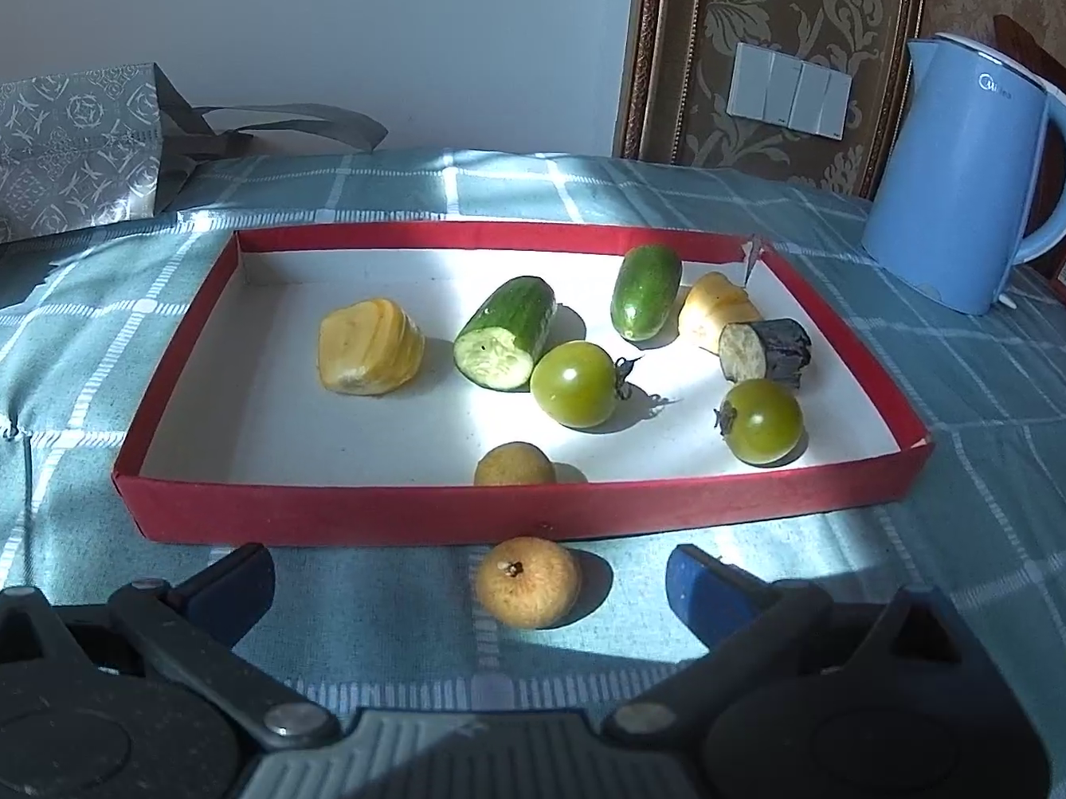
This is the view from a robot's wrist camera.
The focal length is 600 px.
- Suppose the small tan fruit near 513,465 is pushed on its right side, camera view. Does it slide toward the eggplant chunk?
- No.
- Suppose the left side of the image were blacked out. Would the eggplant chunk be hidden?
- No.
